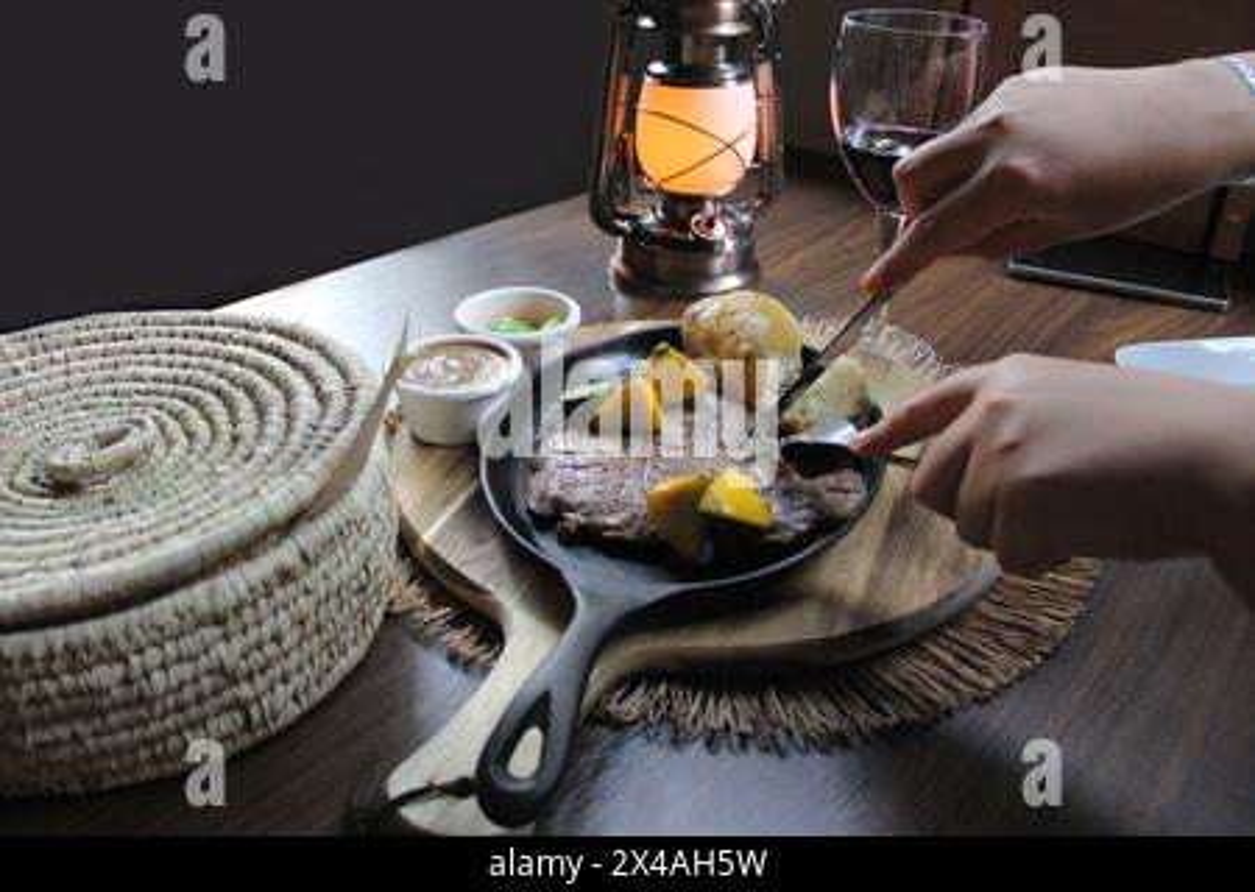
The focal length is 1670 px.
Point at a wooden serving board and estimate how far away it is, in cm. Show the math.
Position in the image: (740, 636)
Opposite edges: (461, 597), (991, 558)
Apparent size = √((991 − 461)² + (597 − 558)²) = 531 px
Actual size ≈ 25.9 cm
Depth = focal length × actual size ÷ apparent size = 1670 × 25.9 ÷ 531 = 81.5 cm
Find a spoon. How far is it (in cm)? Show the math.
Position in the image: (829, 447)
Opposite edges: (782, 444), (918, 461)
Apparent size = √((918 − 782)² + (461 − 444)²) = 137 px
Actual size ≈ 7.1 cm
Depth = focal length × actual size ÷ apparent size = 1670 × 7.1 ÷ 137 = 86.5 cm
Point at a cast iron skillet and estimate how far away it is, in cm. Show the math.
Position in the image: (592, 611)
Opposite edges: (503, 823), (676, 327)
Apparent size = √((676 − 503)² + (823 − 327)²) = 525 px
Actual size ≈ 24.0 cm
Depth = focal length × actual size ÷ apparent size = 1670 × 24.0 ÷ 525 = 76.3 cm
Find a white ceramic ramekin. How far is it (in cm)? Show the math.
Position in the image: (455, 402)
Opposite edges: (411, 430), (514, 349)
Apparent size = √((514 − 411)² + (430 − 349)²) = 131 px
Actual size ≈ 7.3 cm
Depth = focal length × actual size ÷ apparent size = 1670 × 7.3 ÷ 131 = 93.1 cm
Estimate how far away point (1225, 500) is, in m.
0.688
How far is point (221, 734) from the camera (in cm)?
71.8
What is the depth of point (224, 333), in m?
0.825
